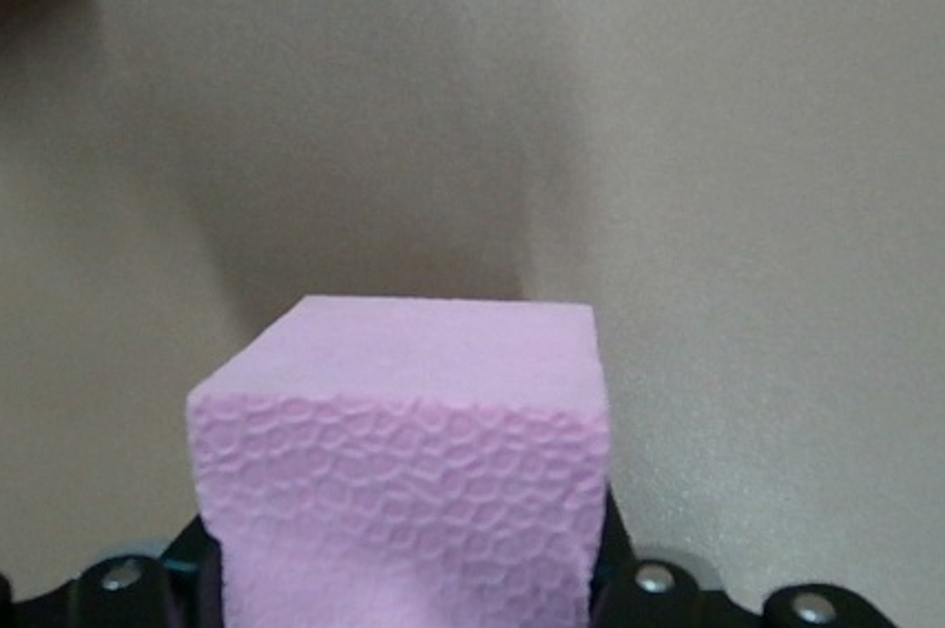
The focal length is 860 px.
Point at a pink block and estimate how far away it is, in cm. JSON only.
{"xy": [403, 454], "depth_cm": 11.5}
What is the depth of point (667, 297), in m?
0.211
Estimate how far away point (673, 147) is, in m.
0.206
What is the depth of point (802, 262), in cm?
20.8
